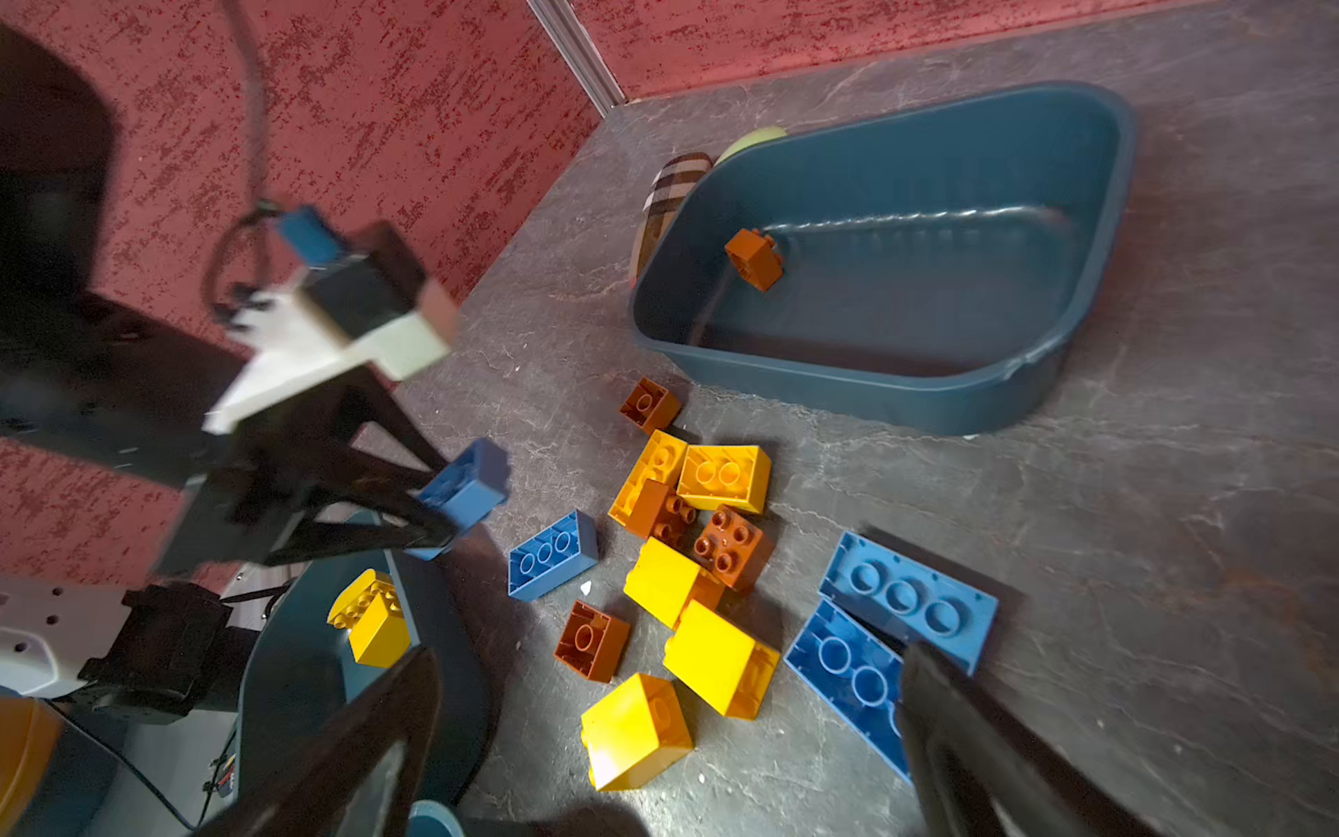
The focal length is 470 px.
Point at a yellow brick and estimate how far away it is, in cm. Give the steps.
Location: (722, 664)
Edge pixels: (674, 635), (765, 693)
Size in pixels = sqrt((765 - 674)^2 + (693 - 635)^2) = 108 px
Real size ≈ 4.9 cm
Distance = focal length * real size / size in pixels = 470 * 4.9 / 108 = 21.3 cm
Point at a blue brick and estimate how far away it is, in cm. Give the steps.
Location: (467, 489)
Edge pixels: (451, 463), (493, 509)
Size in pixels = sqrt((493 - 451)^2 + (509 - 463)^2) = 62 px
Real size ≈ 3.2 cm
Distance = focal length * real size / size in pixels = 470 * 3.2 / 62 = 24.3 cm
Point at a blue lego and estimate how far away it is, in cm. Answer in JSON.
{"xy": [886, 588], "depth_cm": 20.6}
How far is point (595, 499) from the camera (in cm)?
34.9
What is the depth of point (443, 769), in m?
0.270
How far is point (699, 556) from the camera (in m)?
0.256
